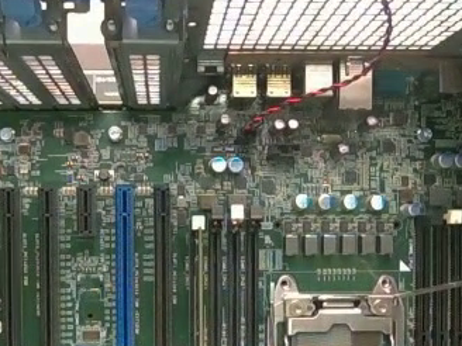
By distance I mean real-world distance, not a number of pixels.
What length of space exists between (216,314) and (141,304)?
0.041 m

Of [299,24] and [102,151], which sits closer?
[299,24]

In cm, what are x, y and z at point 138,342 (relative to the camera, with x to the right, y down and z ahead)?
(-5.0, 9.2, 29.2)

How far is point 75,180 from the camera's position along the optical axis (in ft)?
0.973

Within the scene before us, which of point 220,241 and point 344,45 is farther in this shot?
point 220,241

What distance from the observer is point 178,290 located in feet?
0.974

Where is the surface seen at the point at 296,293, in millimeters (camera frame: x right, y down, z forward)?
(36, 66, 303)

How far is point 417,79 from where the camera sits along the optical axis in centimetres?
31.9

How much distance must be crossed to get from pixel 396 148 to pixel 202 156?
10.8cm

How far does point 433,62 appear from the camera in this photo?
30.1 cm

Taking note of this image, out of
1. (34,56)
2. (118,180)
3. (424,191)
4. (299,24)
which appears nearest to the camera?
(34,56)

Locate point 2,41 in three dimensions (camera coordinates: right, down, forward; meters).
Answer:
(-0.080, -0.046, 0.192)

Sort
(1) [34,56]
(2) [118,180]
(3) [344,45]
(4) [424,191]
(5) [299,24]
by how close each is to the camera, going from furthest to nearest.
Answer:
(4) [424,191]
(2) [118,180]
(3) [344,45]
(5) [299,24]
(1) [34,56]

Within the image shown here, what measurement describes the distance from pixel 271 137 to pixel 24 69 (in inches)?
5.48

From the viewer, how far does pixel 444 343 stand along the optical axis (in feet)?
1.011

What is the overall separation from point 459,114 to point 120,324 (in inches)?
8.68

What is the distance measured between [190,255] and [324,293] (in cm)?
7.6

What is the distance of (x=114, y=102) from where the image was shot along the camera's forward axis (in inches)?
11.40

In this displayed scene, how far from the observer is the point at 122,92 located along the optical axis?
0.271 m

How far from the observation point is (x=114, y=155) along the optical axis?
30.1 cm

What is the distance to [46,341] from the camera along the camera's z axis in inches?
10.98

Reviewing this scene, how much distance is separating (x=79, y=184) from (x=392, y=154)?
0.173 metres

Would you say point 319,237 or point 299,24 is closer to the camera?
point 299,24
